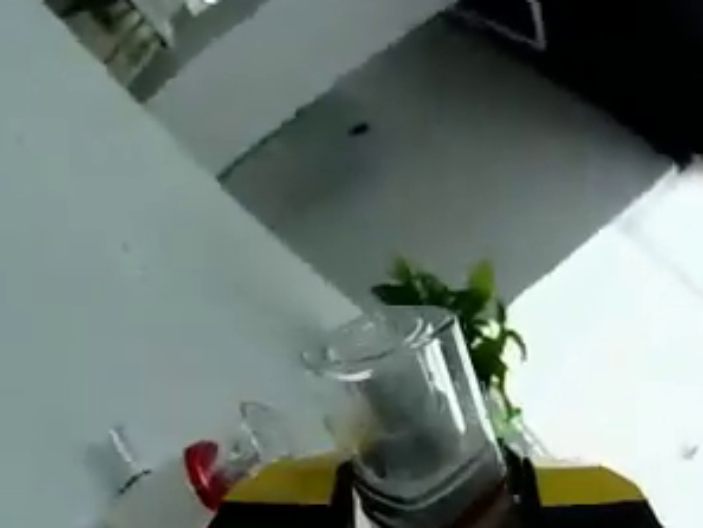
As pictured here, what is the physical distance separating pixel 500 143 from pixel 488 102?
0.354 m

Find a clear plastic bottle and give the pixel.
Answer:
[403,401]

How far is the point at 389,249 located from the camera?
9.283ft

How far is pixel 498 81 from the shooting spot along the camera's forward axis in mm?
3059

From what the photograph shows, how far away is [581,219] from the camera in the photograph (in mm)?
2434

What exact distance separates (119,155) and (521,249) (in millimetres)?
2170

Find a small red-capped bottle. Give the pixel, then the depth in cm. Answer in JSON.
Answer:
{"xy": [164, 496], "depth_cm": 22.5}

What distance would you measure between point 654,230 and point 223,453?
258.6 cm

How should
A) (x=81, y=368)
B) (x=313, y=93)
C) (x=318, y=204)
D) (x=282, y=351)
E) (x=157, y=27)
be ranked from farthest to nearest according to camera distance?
(x=318, y=204) → (x=313, y=93) → (x=157, y=27) → (x=282, y=351) → (x=81, y=368)

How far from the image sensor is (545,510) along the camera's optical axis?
79mm

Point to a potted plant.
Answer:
[446, 297]

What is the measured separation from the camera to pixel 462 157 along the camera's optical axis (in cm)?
289.5

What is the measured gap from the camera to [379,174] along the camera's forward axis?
3.080 metres

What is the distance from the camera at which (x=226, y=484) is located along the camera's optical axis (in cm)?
22.7

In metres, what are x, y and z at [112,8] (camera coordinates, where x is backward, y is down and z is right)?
(-2.523, -1.511, -1.516)

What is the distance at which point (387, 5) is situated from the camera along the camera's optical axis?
2620mm

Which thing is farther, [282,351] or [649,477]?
[649,477]

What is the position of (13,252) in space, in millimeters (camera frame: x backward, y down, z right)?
(-373, -7, -305)

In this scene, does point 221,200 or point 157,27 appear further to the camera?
point 157,27

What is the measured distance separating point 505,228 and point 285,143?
1.759m
